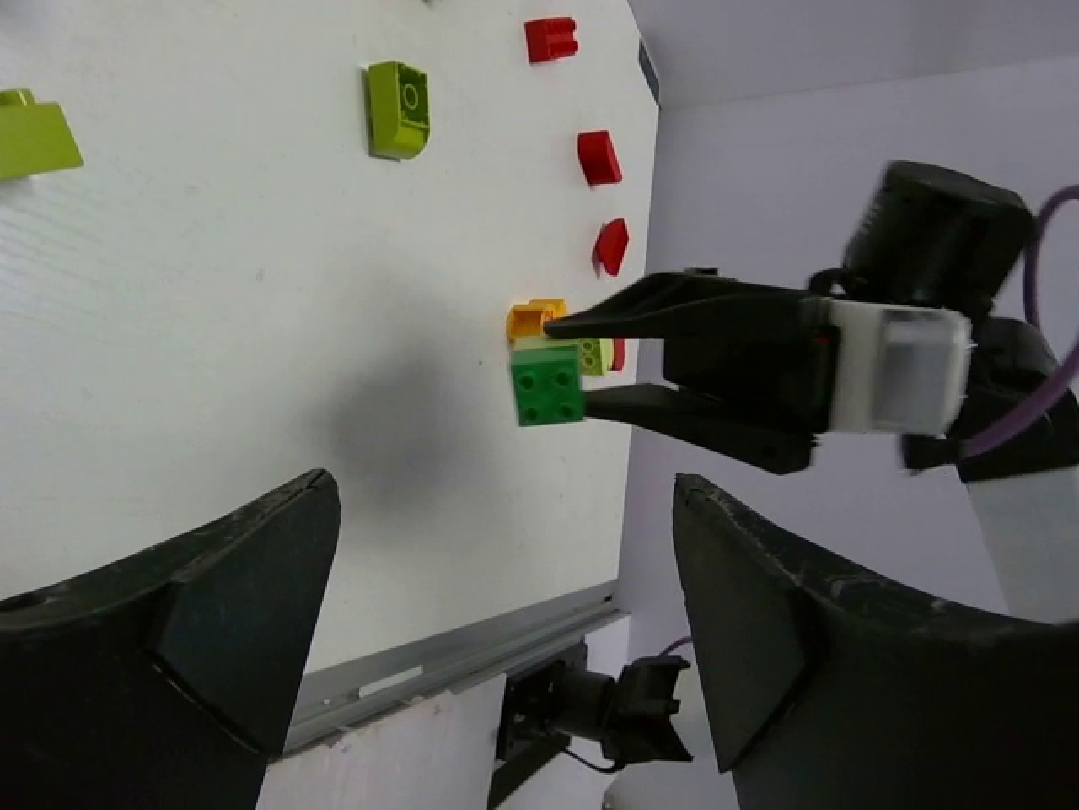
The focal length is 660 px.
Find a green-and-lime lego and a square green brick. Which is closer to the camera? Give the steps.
Green-and-lime lego: at (398, 113), depth ≈ 37.1 cm
Square green brick: at (548, 395), depth ≈ 30.7 cm
Depths: 30.7 < 37.1
Answer: square green brick
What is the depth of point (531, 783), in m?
0.66
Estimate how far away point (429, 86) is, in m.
0.43
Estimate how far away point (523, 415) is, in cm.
31.1
